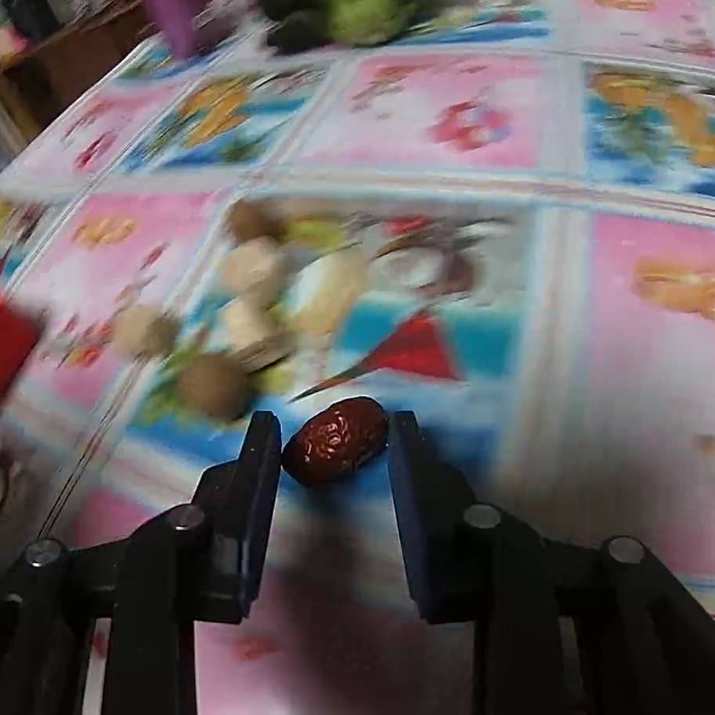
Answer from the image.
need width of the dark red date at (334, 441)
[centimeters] 1.8
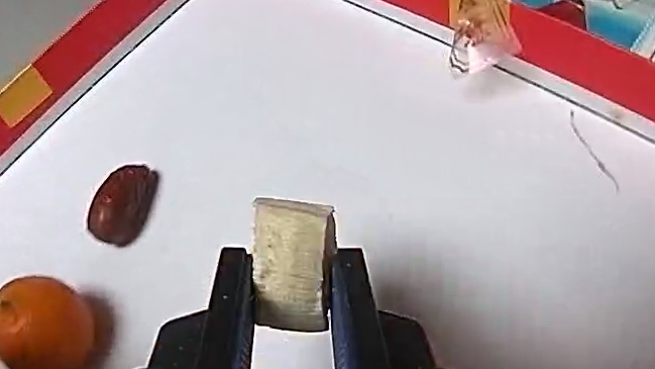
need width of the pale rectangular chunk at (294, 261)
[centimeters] 1.4
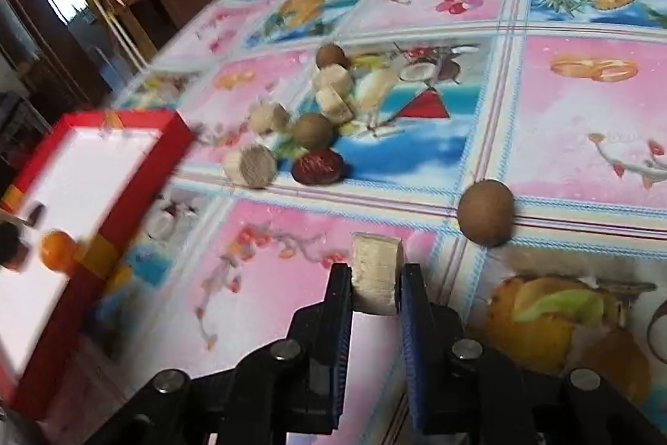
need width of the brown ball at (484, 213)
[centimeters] 2.3
